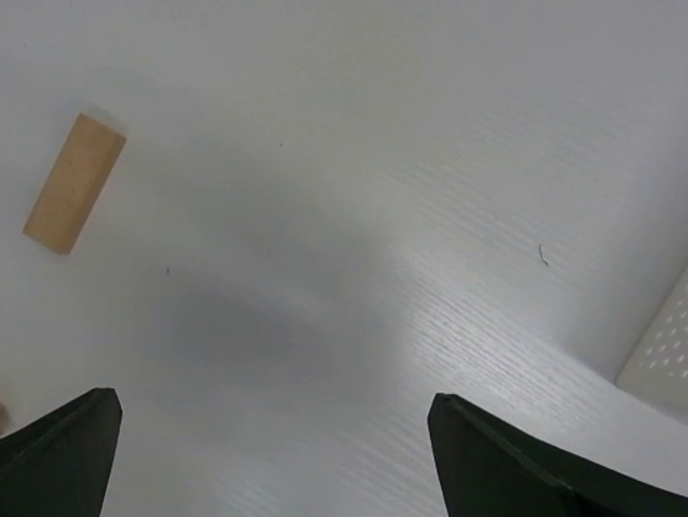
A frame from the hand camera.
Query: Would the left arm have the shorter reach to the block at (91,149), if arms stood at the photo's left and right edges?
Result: yes
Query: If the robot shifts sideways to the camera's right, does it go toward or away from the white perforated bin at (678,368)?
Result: toward
